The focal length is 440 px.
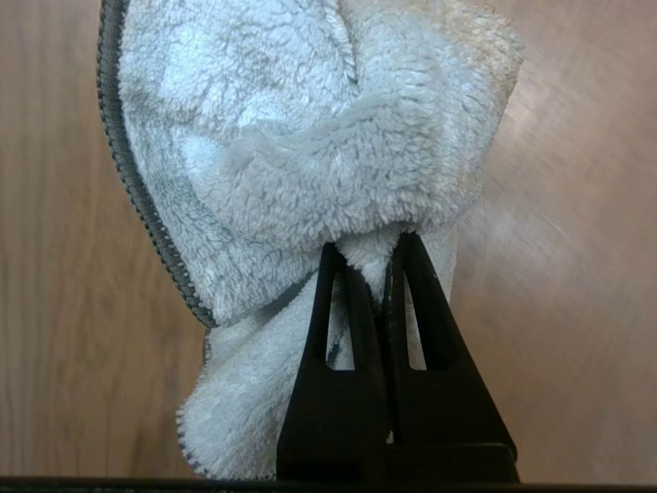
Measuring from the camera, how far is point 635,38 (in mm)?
234

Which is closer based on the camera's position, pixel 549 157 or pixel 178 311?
pixel 549 157

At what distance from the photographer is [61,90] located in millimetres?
276

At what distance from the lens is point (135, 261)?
0.970 feet

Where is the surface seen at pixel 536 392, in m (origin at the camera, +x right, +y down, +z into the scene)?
(0.131, 0.092, 0.272)

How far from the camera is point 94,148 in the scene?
28.0cm

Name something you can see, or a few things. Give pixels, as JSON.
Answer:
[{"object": "cloth", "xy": [307, 137]}]

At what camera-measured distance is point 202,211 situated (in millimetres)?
108

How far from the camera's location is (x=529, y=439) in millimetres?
277

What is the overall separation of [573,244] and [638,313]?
59 millimetres

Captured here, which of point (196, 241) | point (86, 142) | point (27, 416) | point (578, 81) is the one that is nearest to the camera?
point (196, 241)

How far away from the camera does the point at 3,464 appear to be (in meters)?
0.338

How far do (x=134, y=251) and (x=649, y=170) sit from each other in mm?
320

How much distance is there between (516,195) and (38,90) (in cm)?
30.2

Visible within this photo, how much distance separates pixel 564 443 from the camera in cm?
27.5

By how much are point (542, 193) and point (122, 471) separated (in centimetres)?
34.3

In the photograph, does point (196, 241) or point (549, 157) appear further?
point (549, 157)

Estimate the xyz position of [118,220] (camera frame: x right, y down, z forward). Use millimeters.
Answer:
(-139, -17, 291)
